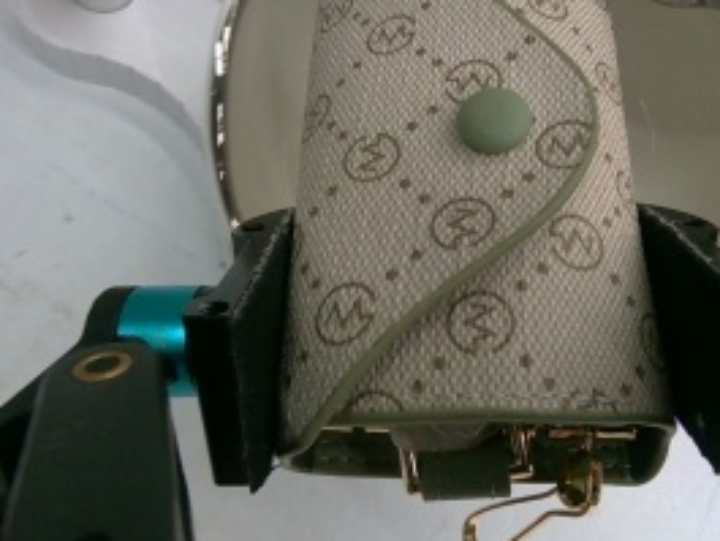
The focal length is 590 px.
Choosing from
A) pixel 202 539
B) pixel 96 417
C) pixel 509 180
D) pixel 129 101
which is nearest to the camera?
pixel 96 417

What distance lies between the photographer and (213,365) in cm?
7.6

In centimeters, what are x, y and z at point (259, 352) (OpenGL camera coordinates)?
(-1.4, -1.1, -8.3)

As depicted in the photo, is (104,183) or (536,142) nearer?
(536,142)

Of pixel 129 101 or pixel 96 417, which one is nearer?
pixel 96 417

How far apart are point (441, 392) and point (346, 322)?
0.017 meters

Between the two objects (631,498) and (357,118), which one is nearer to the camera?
(357,118)

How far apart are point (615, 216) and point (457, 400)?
37mm

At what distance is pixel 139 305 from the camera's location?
0.086 m

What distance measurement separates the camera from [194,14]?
211 millimetres

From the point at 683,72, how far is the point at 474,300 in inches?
3.79

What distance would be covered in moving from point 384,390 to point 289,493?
4.37 inches

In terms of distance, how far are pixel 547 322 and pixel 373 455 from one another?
0.033 meters

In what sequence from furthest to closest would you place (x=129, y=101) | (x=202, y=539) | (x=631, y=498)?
(x=129, y=101), (x=631, y=498), (x=202, y=539)

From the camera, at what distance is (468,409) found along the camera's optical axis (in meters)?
0.076

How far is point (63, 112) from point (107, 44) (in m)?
0.027

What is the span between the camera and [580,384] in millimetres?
77

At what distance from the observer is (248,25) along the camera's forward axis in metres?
0.127

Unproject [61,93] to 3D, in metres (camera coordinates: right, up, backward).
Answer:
(-0.099, 0.059, -0.210)

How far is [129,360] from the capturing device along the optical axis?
0.243 feet

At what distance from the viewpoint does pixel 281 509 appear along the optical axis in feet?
0.572

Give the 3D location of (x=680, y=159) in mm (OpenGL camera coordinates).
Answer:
(84, 29, -148)

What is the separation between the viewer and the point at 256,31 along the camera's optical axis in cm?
13.0
